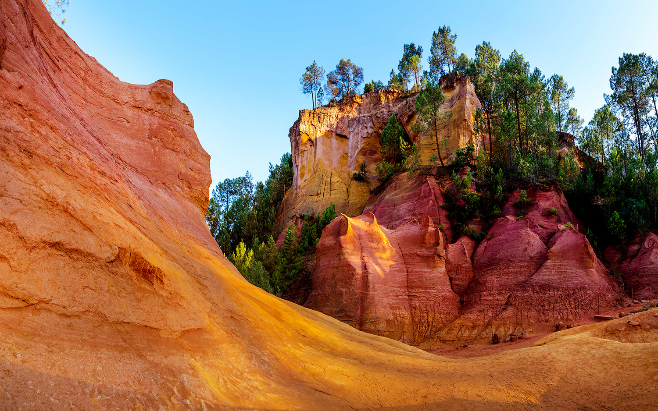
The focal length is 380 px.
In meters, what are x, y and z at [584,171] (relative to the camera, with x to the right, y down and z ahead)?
(23.68, -3.11, 35.59)

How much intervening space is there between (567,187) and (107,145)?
30403 millimetres

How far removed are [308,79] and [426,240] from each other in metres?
38.9

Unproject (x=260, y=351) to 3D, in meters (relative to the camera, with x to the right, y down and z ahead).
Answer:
(-1.31, 2.79, 7.36)

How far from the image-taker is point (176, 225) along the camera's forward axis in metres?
10.9

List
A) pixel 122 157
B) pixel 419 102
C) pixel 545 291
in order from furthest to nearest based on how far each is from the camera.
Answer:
pixel 419 102 → pixel 545 291 → pixel 122 157

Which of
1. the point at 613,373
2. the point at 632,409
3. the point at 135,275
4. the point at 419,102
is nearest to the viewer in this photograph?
the point at 135,275

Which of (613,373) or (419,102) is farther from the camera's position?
(419,102)

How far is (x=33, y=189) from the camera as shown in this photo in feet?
16.4

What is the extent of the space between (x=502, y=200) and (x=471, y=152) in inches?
232

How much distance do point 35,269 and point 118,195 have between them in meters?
3.54

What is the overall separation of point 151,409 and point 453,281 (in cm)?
2109

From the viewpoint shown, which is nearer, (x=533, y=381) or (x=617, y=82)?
(x=533, y=381)

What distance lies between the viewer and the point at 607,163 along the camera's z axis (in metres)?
31.3

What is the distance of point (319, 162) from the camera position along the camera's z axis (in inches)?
1745

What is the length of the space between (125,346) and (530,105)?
119ft

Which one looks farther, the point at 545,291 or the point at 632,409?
the point at 545,291

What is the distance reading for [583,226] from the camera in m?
26.5

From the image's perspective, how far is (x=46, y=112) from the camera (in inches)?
253

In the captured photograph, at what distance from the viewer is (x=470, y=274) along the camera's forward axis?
2319 cm

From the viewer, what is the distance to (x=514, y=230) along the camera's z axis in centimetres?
2314

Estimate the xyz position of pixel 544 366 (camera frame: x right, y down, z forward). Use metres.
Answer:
(5.45, 4.06, 9.72)

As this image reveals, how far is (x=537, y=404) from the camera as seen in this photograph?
8.02 meters
